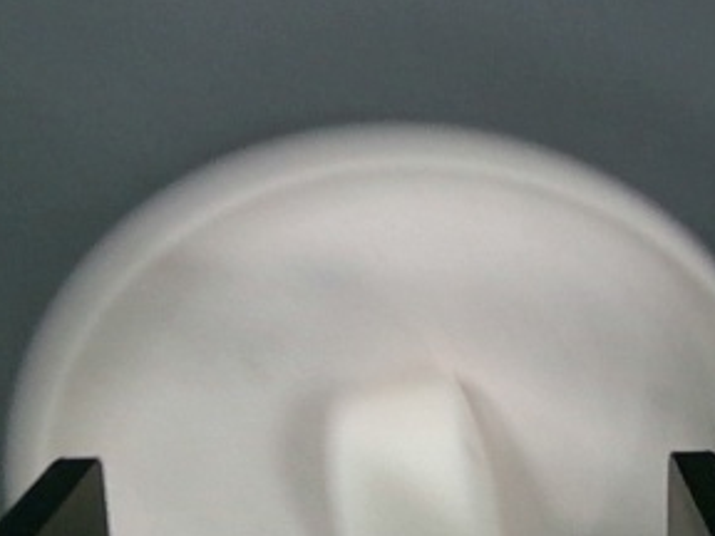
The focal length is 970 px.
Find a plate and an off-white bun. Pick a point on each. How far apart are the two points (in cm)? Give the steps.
Plate: pixel (150, 296), depth ~ 25.2 cm
Off-white bun: pixel (423, 492), depth ~ 26.8 cm
Gap across the image ~ 9.1 cm
Depth gap = 26.8 - 25.2 = 1.6 cm
Distance = sqrt(gap across the image**2 + depth gap**2) = sqrt(9.1**2 + 1.6**2) = 9.2 cm
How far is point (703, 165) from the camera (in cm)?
25.0
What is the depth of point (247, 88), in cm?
25.2
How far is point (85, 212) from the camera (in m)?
0.262
